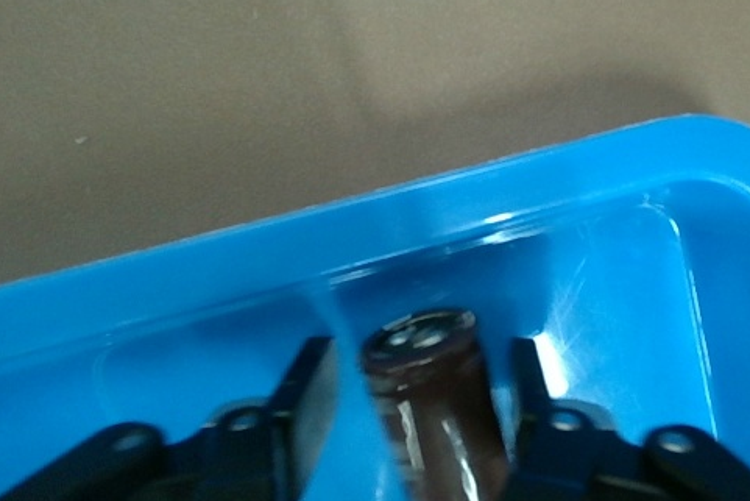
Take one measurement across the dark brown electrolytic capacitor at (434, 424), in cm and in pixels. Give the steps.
True span ≈ 2.4 cm
Edges: (389, 435), (495, 410)
Span in the image = √((495 - 389)² + (435 - 410)²) = 109 px
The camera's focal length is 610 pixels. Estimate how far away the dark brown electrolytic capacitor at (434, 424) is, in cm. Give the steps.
Distance from the camera = focal length · true span / span in the image = 610 · 2.4 / 109 = 13.4 cm
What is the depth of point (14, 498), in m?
0.093
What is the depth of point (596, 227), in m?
0.161
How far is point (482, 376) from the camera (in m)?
0.132
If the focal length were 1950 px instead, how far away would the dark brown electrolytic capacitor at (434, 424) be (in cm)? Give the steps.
Distance from the camera = focal length · true span / span in the image = 1950 · 2.4 / 109 = 42.9 cm
